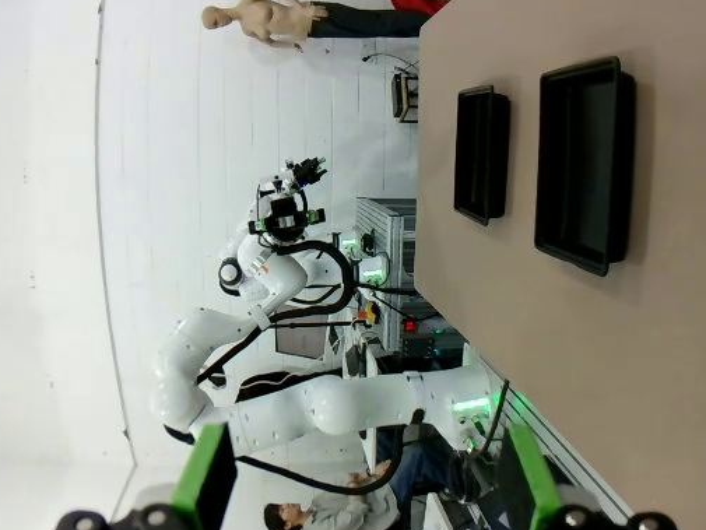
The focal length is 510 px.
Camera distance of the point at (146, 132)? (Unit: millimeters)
About 3372 millimeters.

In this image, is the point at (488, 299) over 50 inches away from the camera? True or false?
False.

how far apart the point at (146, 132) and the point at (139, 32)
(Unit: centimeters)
About 78 centimeters.

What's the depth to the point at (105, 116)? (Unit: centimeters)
About 329 centimeters.

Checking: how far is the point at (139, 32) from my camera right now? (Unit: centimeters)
About 321 centimeters.

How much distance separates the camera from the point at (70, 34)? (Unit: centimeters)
About 311 centimeters.

